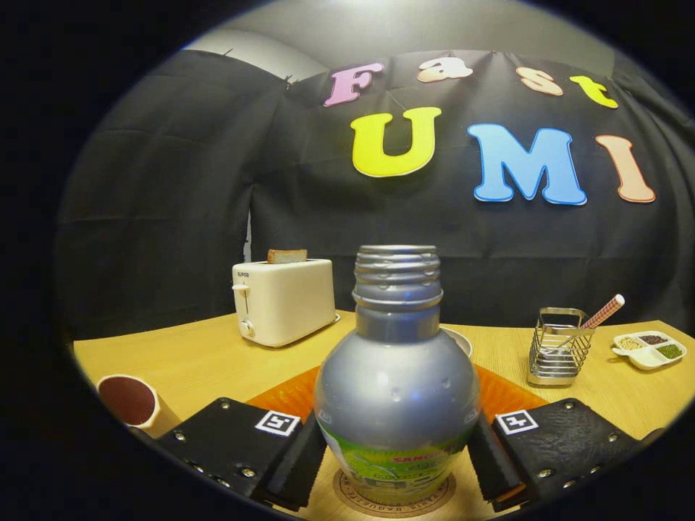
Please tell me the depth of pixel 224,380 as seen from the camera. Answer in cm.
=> Approx. 25.4 cm.
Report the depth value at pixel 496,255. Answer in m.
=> Approx. 0.502 m.
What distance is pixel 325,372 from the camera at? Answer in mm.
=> Approx. 82 mm.
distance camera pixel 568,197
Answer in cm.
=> Approx. 38.7 cm.
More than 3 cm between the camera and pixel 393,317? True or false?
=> True.
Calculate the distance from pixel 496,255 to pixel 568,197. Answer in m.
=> Approx. 0.281 m.
